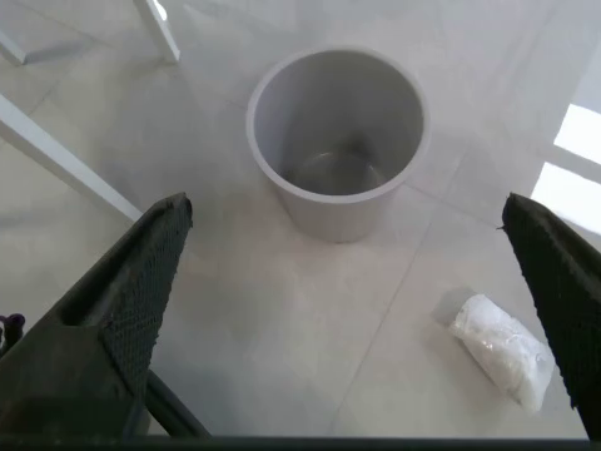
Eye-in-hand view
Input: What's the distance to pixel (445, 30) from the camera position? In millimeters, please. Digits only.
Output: 960
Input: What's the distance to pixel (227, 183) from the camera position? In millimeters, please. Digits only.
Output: 872
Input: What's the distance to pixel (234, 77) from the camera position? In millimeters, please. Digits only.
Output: 960
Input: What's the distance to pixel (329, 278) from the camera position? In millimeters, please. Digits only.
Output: 786
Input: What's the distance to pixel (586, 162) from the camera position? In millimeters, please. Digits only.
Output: 818
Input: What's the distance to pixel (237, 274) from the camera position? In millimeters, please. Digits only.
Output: 804
